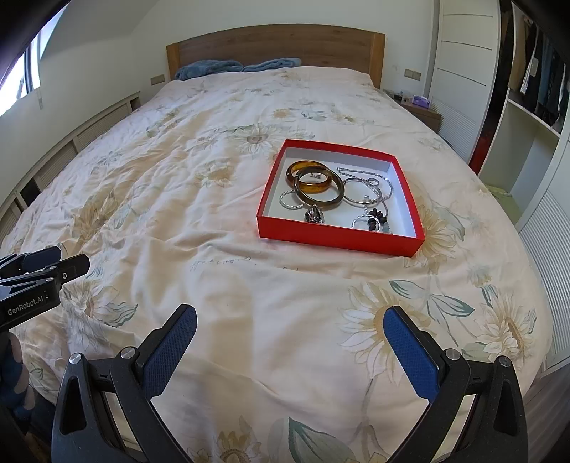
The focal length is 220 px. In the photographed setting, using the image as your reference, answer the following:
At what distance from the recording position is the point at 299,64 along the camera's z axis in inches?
47.63

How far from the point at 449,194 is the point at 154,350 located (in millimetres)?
444

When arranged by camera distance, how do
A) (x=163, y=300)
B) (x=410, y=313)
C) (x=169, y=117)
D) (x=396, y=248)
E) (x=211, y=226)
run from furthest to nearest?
(x=169, y=117), (x=211, y=226), (x=396, y=248), (x=163, y=300), (x=410, y=313)

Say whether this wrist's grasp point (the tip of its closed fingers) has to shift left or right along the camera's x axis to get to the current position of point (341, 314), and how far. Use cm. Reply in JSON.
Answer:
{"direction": "right", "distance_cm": 4.5}

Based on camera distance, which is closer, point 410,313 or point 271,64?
point 410,313

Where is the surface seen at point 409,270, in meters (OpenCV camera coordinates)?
(0.142, 0.033, 0.233)

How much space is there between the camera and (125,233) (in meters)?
0.280

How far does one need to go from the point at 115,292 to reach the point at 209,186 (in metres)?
0.231

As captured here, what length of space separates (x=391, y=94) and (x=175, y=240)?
199.5 cm

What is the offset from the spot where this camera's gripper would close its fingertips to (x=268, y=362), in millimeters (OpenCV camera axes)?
(-20, 66, 38)

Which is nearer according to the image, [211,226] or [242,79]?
[211,226]

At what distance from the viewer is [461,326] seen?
0.581 feet

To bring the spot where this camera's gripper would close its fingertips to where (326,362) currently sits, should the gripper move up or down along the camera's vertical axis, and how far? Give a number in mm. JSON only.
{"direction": "down", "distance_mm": 62}

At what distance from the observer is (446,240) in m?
0.257

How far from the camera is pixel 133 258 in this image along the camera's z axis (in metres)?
0.235

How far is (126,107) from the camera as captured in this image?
136.8 cm

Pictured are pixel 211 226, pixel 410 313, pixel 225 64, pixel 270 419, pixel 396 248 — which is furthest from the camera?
pixel 225 64

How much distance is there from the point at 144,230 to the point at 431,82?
229.7 cm

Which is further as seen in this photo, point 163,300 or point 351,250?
point 351,250

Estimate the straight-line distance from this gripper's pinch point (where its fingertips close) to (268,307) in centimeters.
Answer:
7.8

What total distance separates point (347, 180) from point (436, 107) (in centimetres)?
185.8

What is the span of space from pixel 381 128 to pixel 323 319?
1.770 feet

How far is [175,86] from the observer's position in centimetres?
110.6

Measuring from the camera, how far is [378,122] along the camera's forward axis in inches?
21.98

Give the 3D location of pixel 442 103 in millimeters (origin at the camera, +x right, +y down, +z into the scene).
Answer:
(1260, -1150, 1203)

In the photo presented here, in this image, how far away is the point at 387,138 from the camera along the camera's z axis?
0.454 meters

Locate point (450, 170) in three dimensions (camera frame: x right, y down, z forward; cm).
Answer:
(35.4, -16.1, 37.0)
